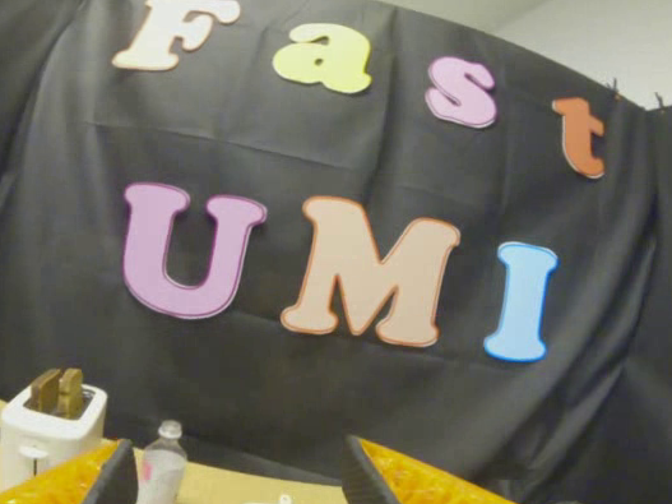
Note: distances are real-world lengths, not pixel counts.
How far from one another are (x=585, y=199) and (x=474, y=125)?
0.364 metres

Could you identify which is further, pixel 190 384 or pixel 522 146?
pixel 522 146

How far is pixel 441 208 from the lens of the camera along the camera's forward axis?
918 mm

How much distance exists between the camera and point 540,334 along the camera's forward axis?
88.0cm

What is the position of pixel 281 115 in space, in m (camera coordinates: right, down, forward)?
(-0.113, -0.362, 0.913)

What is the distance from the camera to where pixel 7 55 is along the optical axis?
668mm

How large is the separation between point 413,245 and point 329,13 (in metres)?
0.762

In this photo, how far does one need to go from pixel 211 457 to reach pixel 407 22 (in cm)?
136.8

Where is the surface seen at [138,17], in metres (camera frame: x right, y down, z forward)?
(-0.512, -0.797, 0.923)

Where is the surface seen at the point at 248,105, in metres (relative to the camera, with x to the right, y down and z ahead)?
(-0.190, -0.397, 0.909)

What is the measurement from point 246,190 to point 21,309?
0.612 metres

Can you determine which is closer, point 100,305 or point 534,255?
point 100,305

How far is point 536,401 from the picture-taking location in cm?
82.8

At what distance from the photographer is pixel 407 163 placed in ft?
3.046

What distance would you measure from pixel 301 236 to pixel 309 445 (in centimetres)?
51.4

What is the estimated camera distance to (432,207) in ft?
3.007

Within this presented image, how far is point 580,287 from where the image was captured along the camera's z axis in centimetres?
89.9

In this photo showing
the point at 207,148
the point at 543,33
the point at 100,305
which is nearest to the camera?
the point at 100,305

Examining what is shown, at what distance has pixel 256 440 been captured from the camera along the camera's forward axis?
2.615ft

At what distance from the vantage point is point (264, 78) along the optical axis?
0.926 metres

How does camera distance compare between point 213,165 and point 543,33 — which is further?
point 543,33

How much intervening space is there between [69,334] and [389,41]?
1.152 metres

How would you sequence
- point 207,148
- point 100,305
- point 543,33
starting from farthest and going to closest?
1. point 543,33
2. point 207,148
3. point 100,305
